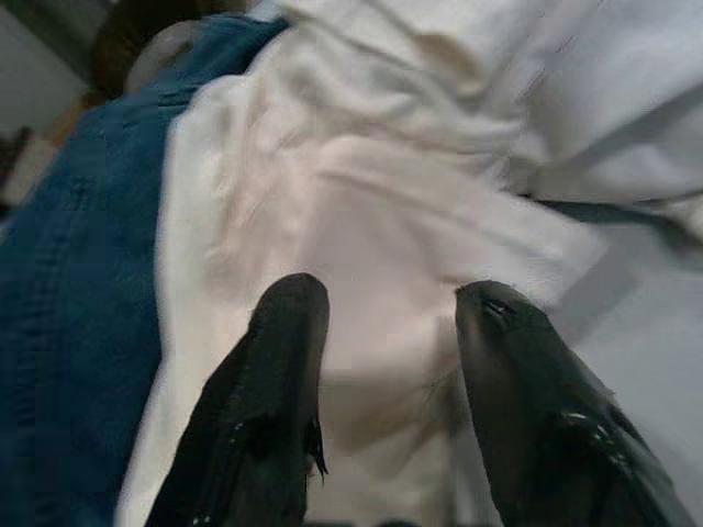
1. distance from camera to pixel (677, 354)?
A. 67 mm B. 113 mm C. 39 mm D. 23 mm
B.
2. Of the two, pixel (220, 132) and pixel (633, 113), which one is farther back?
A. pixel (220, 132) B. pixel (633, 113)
A.
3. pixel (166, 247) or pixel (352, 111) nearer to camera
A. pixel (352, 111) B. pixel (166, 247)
A.
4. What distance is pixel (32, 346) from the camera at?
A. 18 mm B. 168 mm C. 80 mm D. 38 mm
B.
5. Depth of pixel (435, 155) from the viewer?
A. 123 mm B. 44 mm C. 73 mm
A.
